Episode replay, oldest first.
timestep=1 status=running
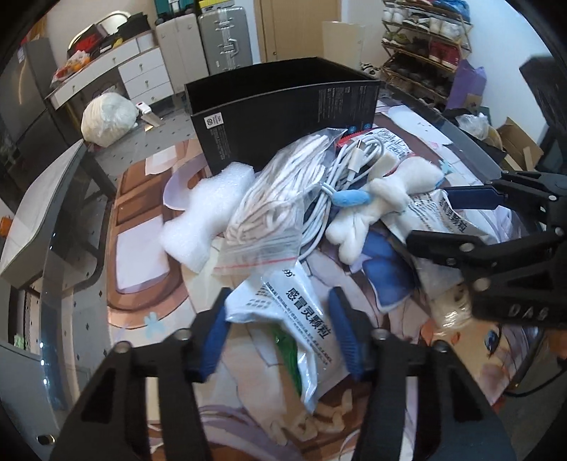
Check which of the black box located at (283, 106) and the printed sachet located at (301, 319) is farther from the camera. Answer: the black box
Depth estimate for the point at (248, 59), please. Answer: 1232 millimeters
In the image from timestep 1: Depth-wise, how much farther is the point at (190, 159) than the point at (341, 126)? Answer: 31 millimeters
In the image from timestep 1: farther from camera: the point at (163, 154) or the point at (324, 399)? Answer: the point at (163, 154)
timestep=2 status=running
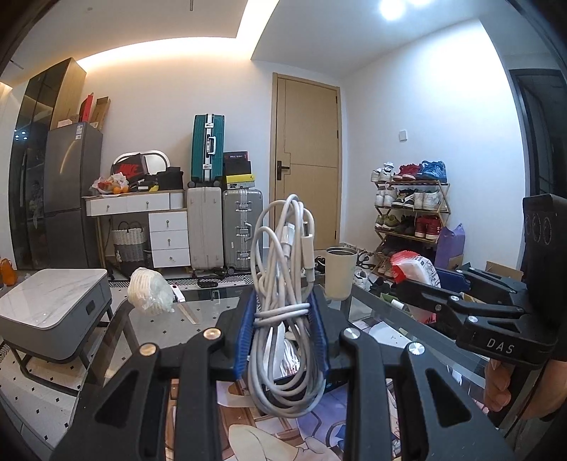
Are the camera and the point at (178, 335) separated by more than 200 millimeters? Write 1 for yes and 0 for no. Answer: 1
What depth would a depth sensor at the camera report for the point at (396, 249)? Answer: 1655 millimeters
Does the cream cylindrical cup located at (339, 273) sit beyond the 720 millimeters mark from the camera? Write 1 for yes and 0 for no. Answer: 0
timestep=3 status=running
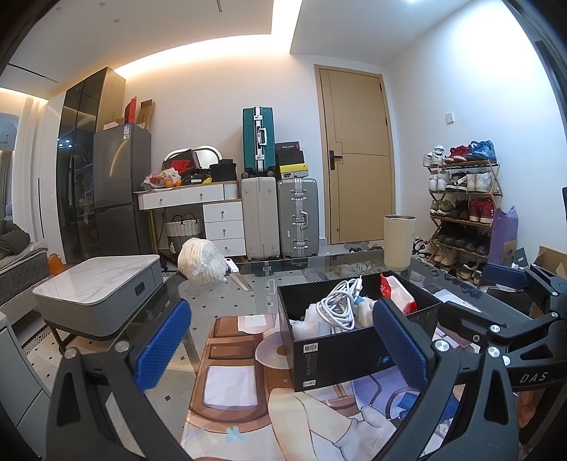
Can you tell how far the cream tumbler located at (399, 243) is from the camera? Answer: 453 millimeters
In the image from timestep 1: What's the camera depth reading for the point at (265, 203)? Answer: 115 millimeters
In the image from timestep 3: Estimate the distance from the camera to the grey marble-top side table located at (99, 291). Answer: 565 millimeters
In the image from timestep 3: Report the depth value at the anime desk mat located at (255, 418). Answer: 145 millimeters
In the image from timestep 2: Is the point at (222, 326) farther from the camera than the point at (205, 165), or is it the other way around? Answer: the point at (205, 165)
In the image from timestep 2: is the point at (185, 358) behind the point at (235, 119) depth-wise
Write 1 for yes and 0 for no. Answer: 0
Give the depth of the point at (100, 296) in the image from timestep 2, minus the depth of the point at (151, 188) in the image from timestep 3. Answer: -959 millimeters
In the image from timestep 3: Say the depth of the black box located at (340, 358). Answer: 175 millimeters
